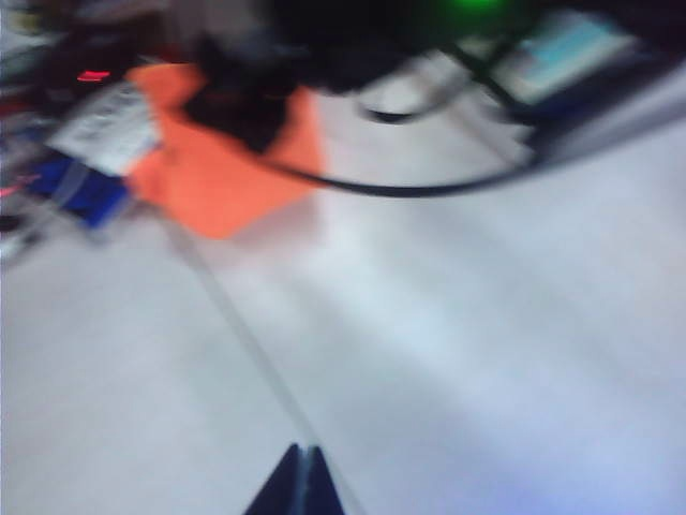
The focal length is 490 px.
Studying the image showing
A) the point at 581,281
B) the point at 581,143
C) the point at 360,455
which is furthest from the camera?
the point at 581,143

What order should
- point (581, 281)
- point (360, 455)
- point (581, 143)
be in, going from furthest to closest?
1. point (581, 143)
2. point (581, 281)
3. point (360, 455)

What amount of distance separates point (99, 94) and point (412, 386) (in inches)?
15.62

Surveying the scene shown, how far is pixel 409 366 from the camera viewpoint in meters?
0.405

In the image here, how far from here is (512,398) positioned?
39.9 cm

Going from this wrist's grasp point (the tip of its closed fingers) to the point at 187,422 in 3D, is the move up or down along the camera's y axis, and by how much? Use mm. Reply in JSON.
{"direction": "down", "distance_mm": 87}

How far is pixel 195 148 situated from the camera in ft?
1.300

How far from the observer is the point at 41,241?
43.4 cm

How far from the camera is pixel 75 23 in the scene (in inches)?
17.84

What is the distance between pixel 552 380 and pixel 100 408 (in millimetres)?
362

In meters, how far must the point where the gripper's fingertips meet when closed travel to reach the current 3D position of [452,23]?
0.182

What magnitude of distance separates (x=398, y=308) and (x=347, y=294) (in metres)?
0.046

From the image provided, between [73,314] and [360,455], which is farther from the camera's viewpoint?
[73,314]

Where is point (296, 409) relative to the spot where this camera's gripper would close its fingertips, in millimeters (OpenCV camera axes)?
(-35, 81, 289)

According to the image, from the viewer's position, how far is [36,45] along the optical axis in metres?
0.452

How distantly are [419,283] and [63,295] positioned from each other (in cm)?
30.6

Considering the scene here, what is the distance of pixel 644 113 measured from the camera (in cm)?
55.2

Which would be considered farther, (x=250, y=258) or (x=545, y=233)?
(x=545, y=233)

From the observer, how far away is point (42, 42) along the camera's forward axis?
0.453 meters

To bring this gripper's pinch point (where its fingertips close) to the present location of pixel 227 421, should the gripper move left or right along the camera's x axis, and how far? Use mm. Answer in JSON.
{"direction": "left", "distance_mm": 87}

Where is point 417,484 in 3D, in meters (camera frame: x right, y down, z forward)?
(0.049, 0.169, 0.366)

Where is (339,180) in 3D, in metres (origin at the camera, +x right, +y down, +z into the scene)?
(-0.013, -0.078, 0.483)

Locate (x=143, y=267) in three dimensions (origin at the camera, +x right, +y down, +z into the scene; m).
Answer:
(-0.184, 0.008, 0.429)

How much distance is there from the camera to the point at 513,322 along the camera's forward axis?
429mm

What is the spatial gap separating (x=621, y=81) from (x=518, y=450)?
0.392m

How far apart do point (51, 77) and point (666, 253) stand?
0.589 metres
